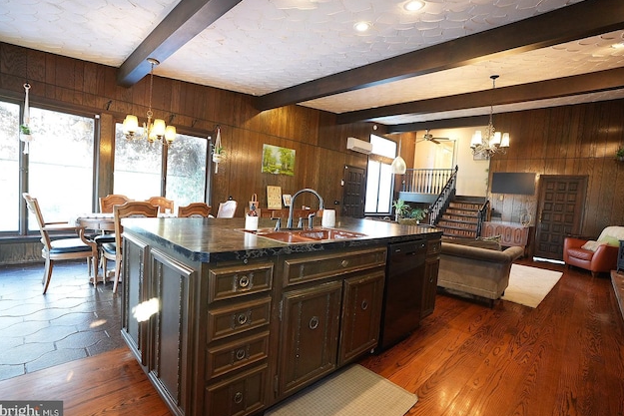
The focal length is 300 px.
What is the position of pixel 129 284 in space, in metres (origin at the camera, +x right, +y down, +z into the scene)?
(-1.27, 0.53, 2.10)

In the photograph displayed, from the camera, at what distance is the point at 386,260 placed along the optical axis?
232 centimetres

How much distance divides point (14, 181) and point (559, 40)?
6.83 metres

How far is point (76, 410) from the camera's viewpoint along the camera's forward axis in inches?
64.8

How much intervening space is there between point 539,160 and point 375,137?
4.27 meters

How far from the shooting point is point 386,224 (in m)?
3.21

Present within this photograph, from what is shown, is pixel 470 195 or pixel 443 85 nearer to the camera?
pixel 443 85

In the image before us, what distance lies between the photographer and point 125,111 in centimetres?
490

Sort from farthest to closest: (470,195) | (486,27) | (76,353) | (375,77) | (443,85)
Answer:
(470,195) → (443,85) → (375,77) → (486,27) → (76,353)

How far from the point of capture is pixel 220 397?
1.44 m

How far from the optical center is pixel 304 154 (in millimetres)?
7338

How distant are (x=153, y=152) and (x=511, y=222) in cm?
843

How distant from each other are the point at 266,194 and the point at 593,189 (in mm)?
7545

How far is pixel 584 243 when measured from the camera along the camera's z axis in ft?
20.8

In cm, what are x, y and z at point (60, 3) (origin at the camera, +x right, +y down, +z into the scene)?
(-255, -207, 308)

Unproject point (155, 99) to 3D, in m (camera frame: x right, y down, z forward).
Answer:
(-2.66, -1.84, 5.15)

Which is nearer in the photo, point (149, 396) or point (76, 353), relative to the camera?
point (149, 396)

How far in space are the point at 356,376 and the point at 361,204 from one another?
7018 millimetres

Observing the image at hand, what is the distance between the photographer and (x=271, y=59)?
4346 millimetres

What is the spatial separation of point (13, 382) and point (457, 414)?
2717mm

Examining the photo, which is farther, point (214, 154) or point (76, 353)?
point (214, 154)

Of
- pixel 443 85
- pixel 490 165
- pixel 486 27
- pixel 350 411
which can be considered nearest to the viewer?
pixel 350 411

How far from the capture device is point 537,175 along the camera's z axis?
303 inches
